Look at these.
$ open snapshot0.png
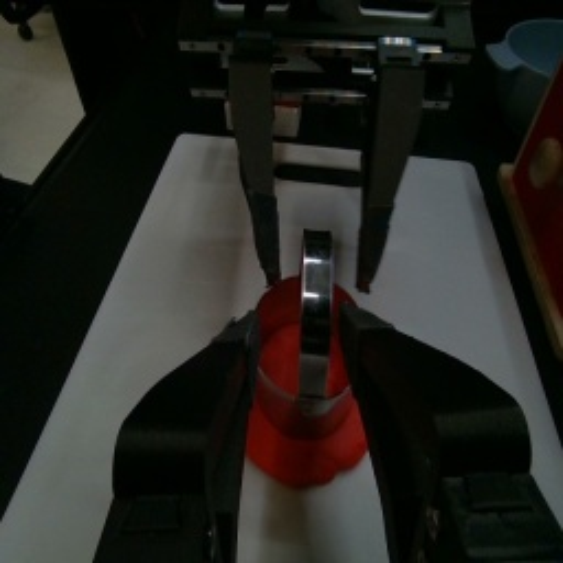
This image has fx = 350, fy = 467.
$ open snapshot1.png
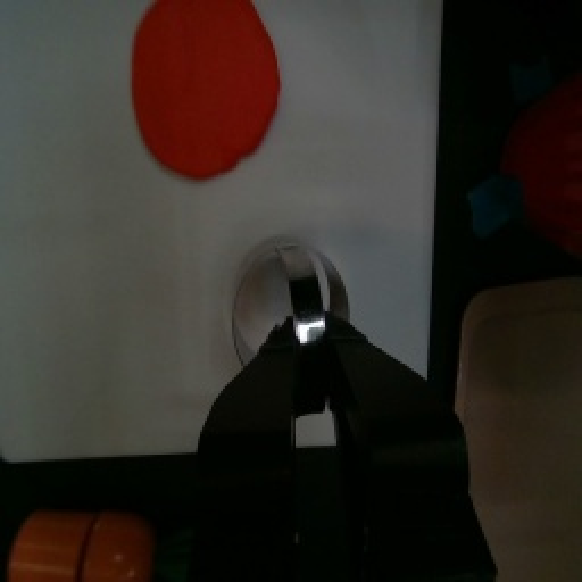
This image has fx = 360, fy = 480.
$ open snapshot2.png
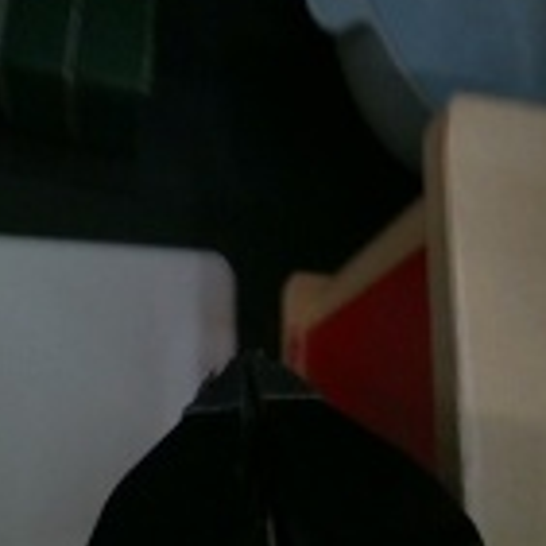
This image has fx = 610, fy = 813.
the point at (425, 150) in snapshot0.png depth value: 339 millimetres
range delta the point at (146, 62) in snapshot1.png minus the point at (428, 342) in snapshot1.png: -36 millimetres
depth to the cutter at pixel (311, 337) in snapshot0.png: 133 millimetres
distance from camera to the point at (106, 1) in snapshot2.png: 197 millimetres
